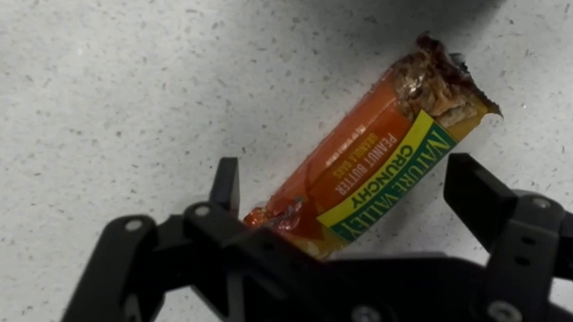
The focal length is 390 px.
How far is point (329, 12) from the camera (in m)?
0.17
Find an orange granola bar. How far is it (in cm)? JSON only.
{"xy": [351, 158], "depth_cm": 17.0}
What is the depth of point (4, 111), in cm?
16.9
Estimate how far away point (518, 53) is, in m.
0.18
